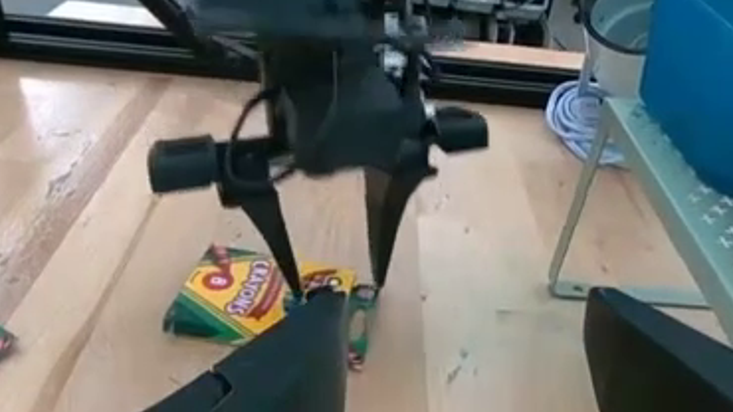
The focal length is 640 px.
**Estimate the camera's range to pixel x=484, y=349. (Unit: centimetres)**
37.4 centimetres

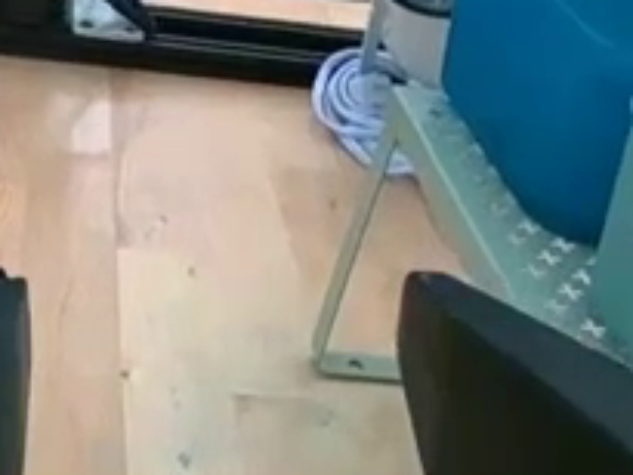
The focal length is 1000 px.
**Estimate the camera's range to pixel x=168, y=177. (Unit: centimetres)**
56.7 centimetres

